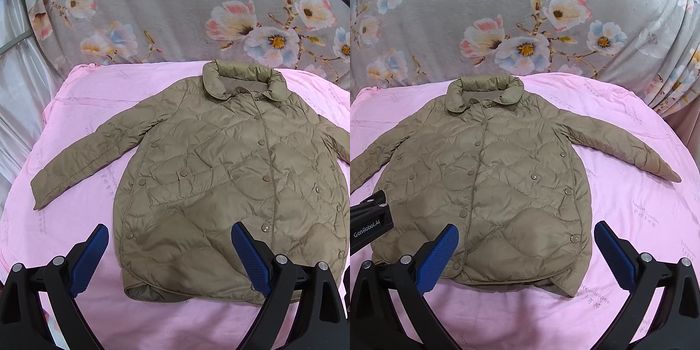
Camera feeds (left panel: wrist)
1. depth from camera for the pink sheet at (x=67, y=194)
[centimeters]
The camera is 33.7cm from the pink sheet at (x=67, y=194).
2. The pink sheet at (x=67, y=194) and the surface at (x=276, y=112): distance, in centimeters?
Somewhere around 55.5cm.
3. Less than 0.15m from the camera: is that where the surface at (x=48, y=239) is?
No.
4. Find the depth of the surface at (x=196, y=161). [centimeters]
30.2cm, roughly.
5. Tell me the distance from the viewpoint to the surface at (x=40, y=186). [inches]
13.6in.
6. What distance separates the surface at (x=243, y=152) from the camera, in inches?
Approximately 11.3in.
